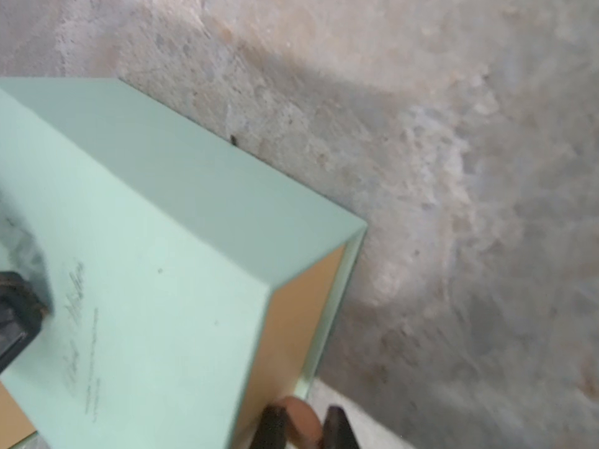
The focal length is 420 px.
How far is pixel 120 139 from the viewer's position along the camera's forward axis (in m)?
0.096

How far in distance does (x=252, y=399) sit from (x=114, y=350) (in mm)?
35

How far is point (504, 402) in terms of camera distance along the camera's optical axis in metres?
0.085

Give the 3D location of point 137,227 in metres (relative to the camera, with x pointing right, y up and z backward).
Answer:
(-0.031, 0.000, -0.082)

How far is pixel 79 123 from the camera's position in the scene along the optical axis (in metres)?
0.097

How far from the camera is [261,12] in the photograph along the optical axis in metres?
0.095

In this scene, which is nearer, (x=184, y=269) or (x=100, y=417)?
(x=184, y=269)

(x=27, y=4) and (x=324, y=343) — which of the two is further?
(x=27, y=4)

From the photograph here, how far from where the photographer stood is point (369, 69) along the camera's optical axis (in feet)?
0.275

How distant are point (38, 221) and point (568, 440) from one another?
0.402 feet

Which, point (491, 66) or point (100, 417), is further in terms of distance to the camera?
point (100, 417)

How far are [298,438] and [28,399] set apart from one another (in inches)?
3.51

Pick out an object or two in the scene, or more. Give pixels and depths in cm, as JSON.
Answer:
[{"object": "mint jewelry box", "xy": [138, 283], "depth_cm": 8.5}]

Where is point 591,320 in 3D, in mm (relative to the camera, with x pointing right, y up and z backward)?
(51, -15, -72)

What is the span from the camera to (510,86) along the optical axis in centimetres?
7.0

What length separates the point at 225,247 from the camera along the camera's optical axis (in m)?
0.072

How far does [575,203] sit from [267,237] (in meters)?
0.054

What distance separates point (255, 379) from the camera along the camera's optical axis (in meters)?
0.078
